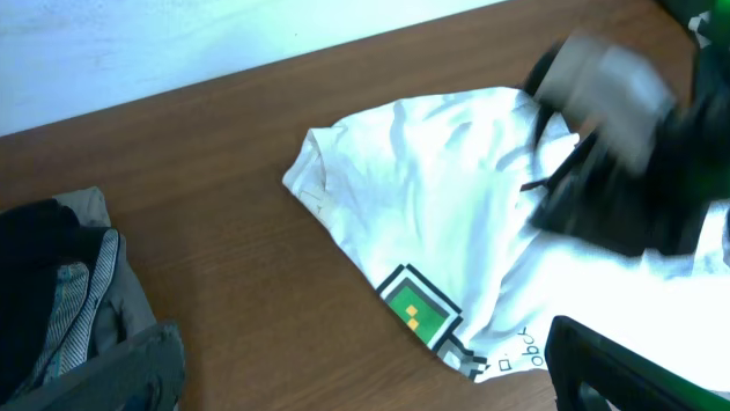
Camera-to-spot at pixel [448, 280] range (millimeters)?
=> The spot at pixel [448, 280] sits about 390 mm away.
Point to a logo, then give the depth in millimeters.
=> [419, 302], 379 mm
